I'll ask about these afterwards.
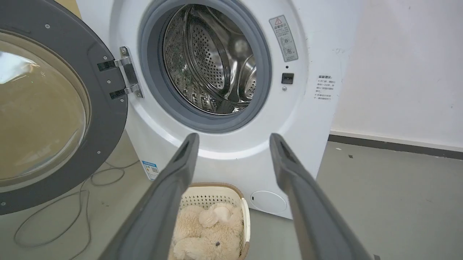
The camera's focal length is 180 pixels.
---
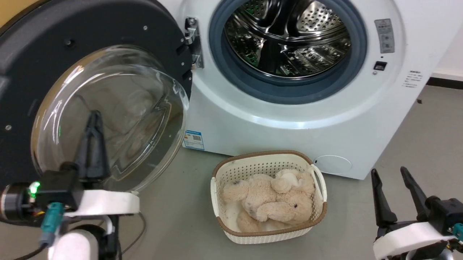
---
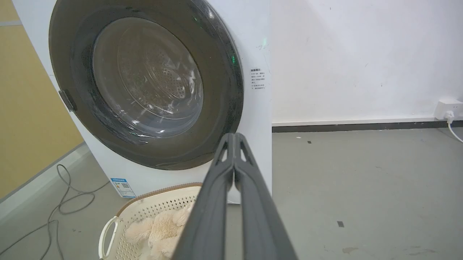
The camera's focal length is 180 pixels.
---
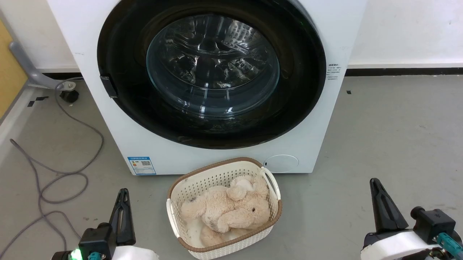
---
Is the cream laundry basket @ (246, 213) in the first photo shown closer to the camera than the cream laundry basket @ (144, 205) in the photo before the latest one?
yes
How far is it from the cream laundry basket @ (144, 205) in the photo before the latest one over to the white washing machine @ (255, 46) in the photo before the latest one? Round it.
0.56 meters
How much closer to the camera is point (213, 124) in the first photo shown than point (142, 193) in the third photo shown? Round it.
0.19 meters
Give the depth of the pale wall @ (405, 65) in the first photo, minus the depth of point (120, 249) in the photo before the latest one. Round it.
0.17 meters
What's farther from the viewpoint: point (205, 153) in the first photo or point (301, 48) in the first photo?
point (205, 153) in the first photo
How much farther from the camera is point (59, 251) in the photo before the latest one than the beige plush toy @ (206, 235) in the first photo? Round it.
0.13 meters
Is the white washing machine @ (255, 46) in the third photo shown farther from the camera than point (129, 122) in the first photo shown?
no
